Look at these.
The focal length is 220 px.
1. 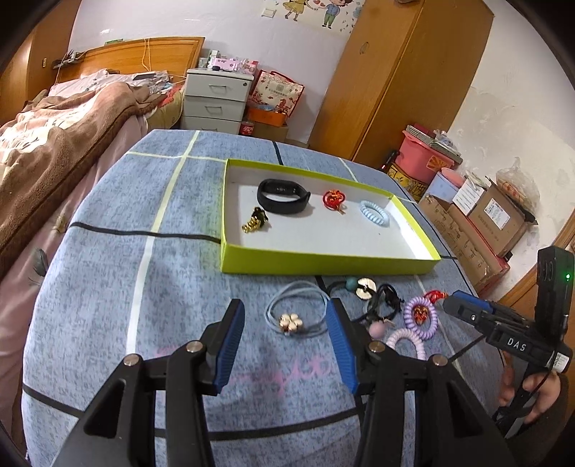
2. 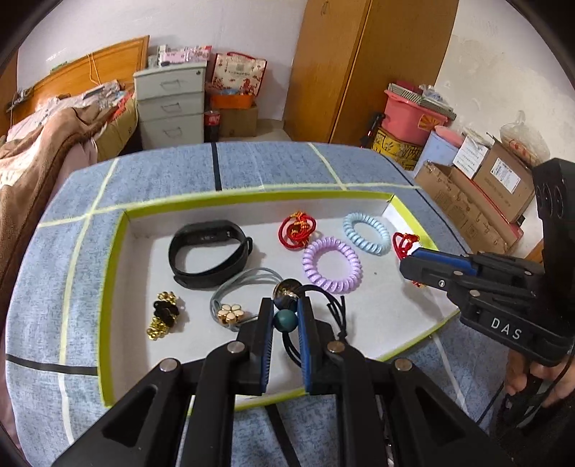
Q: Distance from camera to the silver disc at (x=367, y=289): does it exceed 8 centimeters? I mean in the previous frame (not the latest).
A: yes
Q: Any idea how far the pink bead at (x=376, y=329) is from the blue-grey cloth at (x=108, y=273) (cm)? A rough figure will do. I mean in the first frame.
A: 23 centimeters
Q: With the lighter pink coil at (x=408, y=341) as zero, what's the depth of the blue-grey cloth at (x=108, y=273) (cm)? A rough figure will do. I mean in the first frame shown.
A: -5 centimeters
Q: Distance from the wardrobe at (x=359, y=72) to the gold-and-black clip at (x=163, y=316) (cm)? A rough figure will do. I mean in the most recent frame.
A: 109 centimeters
